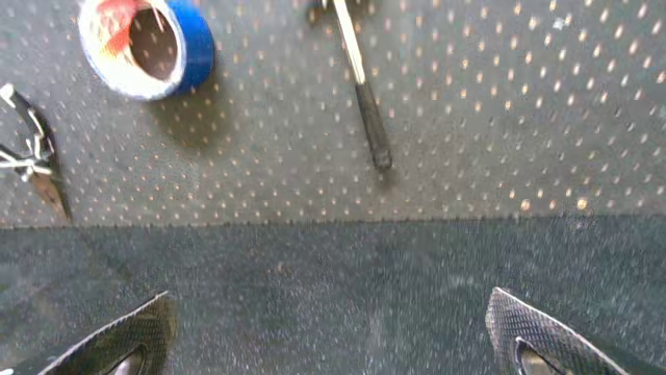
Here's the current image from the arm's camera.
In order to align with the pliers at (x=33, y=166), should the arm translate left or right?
left
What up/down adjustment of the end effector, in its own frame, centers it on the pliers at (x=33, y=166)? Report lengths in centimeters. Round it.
8 cm down
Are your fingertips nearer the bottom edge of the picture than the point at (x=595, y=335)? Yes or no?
no
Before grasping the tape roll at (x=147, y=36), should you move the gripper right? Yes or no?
no
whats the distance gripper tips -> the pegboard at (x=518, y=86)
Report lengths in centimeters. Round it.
about 28 cm
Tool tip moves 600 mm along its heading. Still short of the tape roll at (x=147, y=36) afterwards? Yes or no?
no
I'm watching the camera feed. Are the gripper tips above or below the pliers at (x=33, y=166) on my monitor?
below
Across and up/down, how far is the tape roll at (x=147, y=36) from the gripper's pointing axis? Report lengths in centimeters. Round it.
17 cm to the left, then 5 cm up
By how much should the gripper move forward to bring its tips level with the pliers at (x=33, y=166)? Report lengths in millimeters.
about 270 mm
